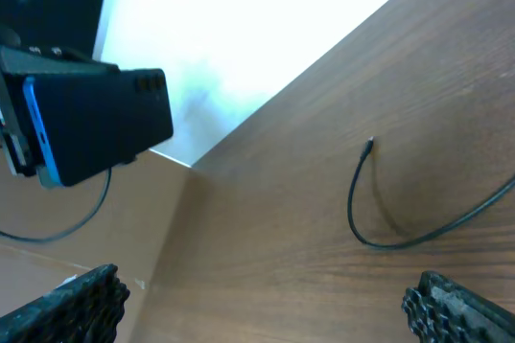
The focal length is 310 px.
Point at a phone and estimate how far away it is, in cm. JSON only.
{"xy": [99, 112], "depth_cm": 24.4}
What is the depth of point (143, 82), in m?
0.296
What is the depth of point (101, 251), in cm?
88.9
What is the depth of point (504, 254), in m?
0.210
